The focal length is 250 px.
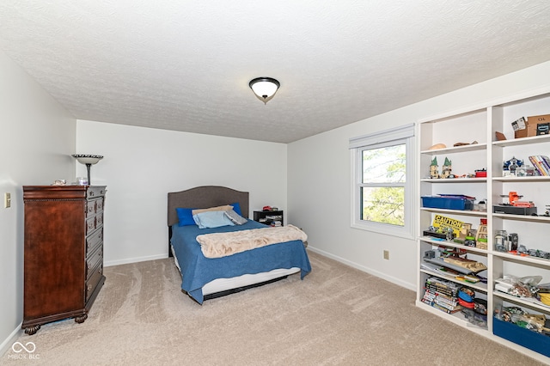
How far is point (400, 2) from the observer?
1421 millimetres

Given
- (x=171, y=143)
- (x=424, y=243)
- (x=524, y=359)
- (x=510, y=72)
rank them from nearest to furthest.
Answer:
(x=524, y=359) → (x=510, y=72) → (x=424, y=243) → (x=171, y=143)

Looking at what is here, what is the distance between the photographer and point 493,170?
7.39ft

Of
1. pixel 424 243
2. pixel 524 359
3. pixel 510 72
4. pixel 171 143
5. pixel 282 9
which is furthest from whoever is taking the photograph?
pixel 171 143

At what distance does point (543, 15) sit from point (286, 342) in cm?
292

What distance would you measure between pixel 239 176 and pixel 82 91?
302 cm

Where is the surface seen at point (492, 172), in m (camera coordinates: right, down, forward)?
(1.98, -0.10, 2.24)

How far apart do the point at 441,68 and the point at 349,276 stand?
2.80 metres

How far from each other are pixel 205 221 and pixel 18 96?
2646 millimetres

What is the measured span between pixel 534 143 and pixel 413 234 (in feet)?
4.88

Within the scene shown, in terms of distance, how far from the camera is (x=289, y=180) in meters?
5.80

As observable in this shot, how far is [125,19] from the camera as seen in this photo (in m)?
1.55

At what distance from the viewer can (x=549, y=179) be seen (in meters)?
1.95

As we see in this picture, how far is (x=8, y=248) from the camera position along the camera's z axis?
2.06 meters

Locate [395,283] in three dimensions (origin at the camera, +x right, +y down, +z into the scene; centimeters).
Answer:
(163, 135, 334)

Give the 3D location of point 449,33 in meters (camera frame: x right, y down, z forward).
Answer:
(1.20, -1.03, 1.70)

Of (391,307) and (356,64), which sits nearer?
(356,64)

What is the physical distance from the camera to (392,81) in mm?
2467

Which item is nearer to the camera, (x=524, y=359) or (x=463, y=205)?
(x=524, y=359)

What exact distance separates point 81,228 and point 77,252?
22 cm

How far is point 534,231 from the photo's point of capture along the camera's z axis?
2203 mm

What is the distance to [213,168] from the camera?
5.02m
